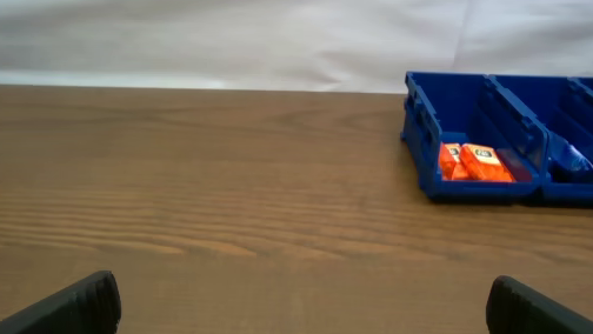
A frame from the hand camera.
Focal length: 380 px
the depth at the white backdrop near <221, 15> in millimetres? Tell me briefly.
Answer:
From where the picture was taken, the white backdrop near <221, 15> is about 546 millimeters away.
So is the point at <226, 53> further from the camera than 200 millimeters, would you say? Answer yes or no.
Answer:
Yes.
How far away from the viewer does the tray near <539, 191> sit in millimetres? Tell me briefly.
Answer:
The tray near <539, 191> sits 357 millimeters from the camera.
